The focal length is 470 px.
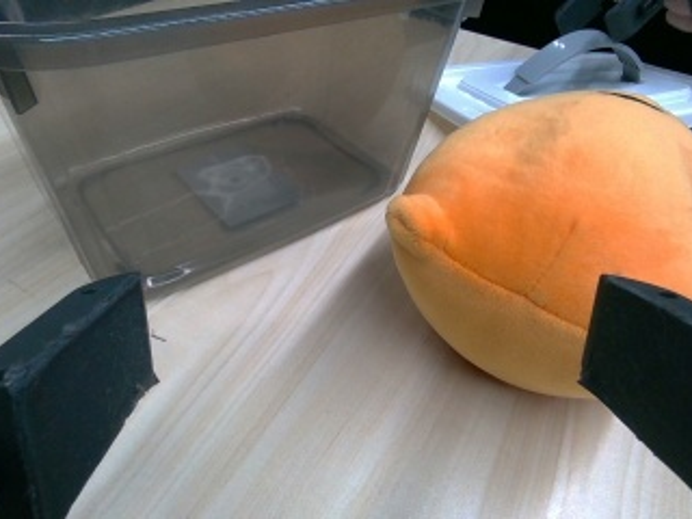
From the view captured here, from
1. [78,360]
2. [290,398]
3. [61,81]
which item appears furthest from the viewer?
[290,398]

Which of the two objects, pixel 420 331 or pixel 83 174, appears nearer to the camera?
pixel 83 174

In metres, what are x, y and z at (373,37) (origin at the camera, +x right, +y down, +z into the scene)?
(0.011, -0.093, 0.196)

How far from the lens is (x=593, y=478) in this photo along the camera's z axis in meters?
0.183

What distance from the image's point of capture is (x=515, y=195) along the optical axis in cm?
15.6

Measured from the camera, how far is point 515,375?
17.5cm

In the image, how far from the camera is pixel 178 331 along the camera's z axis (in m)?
0.208

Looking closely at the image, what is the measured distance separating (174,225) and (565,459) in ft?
0.609

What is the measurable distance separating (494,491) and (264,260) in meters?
0.148

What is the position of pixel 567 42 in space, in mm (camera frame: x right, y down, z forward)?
(160, -157, 344)

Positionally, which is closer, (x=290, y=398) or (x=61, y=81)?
(x=61, y=81)

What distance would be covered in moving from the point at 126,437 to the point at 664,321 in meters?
0.173

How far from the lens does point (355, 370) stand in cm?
20.5

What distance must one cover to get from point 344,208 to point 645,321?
20.1 cm

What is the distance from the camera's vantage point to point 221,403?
0.612 ft

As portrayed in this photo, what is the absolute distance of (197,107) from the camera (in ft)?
0.541

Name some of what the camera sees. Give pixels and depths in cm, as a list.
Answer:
- plush (567,241): 14.7 cm
- tub (193,141): 17.5 cm

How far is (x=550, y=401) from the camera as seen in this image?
20.5 centimetres
